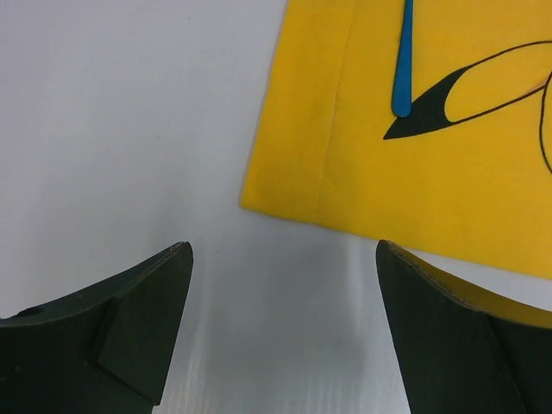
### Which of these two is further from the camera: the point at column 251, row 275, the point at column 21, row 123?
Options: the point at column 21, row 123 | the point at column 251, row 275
the point at column 21, row 123

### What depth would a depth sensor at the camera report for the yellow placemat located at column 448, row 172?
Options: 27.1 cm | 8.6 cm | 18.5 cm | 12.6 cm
18.5 cm

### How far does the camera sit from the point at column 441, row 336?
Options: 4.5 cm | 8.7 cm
8.7 cm

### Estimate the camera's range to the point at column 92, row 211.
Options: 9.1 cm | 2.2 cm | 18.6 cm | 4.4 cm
18.6 cm

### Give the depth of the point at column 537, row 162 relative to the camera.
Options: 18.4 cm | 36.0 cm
18.4 cm

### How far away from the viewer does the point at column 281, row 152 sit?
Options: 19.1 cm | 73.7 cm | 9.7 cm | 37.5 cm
19.1 cm

